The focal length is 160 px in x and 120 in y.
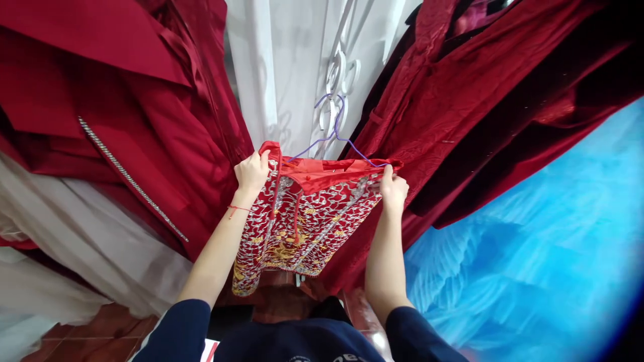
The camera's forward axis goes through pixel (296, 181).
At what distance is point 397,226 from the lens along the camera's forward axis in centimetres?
31.9

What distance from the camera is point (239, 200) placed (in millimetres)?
321

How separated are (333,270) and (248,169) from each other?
3.016ft

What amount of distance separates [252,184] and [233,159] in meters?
0.228

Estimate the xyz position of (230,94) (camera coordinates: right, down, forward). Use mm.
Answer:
(-183, -320, 440)

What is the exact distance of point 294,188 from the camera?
0.391 meters

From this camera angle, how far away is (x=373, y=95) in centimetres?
52.5

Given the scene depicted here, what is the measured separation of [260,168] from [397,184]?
29.9 centimetres

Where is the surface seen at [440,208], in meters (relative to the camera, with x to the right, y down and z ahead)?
(0.395, 0.096, 0.433)

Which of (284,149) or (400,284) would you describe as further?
(284,149)

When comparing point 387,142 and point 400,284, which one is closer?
point 400,284

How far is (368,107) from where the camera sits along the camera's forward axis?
551 mm

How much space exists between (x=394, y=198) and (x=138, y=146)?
56.6 cm

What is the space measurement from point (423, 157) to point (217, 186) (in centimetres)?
55.7

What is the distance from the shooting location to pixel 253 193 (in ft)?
1.085

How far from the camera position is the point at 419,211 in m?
0.452

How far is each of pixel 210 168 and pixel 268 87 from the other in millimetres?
413

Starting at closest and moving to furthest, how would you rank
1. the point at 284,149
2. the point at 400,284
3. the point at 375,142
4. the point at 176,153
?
the point at 400,284, the point at 176,153, the point at 375,142, the point at 284,149

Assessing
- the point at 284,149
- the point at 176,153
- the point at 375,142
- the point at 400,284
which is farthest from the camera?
the point at 284,149

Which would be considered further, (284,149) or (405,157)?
(284,149)

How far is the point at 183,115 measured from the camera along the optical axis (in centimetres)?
31.5

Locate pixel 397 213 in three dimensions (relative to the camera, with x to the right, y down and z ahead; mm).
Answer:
(208, 86, 324)

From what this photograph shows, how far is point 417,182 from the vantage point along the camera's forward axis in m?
0.403
